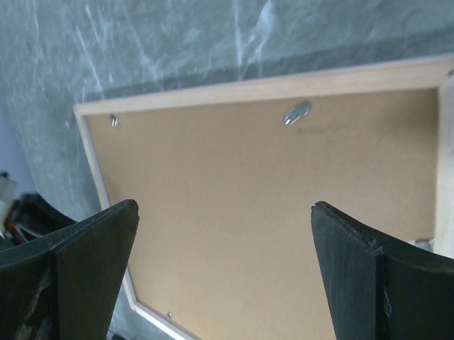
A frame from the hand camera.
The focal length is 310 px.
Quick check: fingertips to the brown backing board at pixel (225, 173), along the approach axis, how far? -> approx. 4.1 inches
